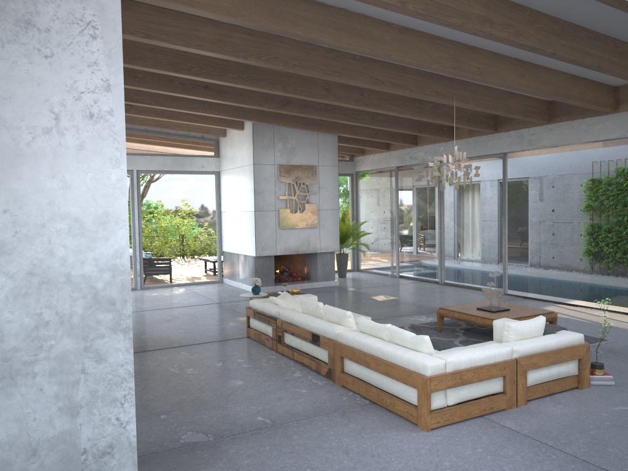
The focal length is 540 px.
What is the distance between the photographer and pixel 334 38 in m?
5.92

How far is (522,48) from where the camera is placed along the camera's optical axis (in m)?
5.82

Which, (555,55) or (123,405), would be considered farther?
(555,55)

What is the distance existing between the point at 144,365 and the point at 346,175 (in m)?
9.58

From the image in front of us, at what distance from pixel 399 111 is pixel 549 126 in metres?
2.62

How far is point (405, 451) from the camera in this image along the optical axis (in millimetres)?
3857

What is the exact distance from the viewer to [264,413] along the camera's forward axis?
464 centimetres

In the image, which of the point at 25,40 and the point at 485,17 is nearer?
the point at 25,40

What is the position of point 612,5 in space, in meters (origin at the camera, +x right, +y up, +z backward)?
(2.55, 1.97, -4.65)

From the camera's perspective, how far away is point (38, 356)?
6.80 feet

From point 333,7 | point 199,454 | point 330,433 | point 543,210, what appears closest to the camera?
point 199,454

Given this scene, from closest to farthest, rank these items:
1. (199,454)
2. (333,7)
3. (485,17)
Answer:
(199,454), (485,17), (333,7)

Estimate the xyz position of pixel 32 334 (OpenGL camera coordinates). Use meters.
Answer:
(-1.07, -0.38, -2.06)

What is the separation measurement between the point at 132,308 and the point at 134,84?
156 inches

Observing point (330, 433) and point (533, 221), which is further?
point (533, 221)

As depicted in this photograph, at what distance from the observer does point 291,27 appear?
567 cm

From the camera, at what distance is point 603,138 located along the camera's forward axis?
28.1 ft

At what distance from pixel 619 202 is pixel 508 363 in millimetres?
9863

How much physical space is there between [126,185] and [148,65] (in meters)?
5.65

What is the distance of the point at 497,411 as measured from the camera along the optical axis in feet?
15.0

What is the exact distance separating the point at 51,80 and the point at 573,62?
19.3ft

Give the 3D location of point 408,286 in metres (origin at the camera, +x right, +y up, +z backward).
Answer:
(2.08, -1.11, -11.96)

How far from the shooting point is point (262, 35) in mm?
6773
